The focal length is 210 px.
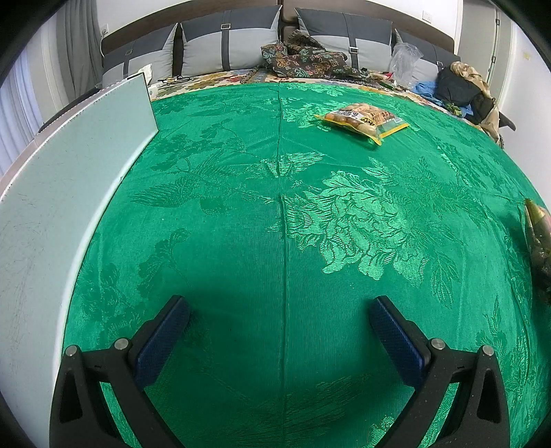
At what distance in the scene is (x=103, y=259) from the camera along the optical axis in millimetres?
126

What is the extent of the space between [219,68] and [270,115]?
946 mm

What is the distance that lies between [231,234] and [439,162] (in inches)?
10.60

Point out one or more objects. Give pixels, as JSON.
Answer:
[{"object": "pale upright board", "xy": [69, 179]}]

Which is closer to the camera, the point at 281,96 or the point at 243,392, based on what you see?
the point at 243,392

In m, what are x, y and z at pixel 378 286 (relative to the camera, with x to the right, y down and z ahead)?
(0.062, 0.037, 0.113)

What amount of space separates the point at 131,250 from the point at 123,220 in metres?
0.038

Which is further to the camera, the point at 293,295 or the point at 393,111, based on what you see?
the point at 393,111

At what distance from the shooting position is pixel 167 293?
112 millimetres

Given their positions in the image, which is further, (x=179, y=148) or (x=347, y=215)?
(x=179, y=148)

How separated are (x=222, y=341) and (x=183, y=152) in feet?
0.643

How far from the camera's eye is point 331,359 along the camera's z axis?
8.8 centimetres

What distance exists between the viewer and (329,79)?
28.20 inches

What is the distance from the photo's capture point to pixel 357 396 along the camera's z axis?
2.91 inches

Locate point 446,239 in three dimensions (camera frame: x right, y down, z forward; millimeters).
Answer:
(141, 10, 134)

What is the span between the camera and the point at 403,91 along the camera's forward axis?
2.511ft

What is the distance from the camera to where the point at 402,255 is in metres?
0.126

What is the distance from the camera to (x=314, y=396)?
76 millimetres
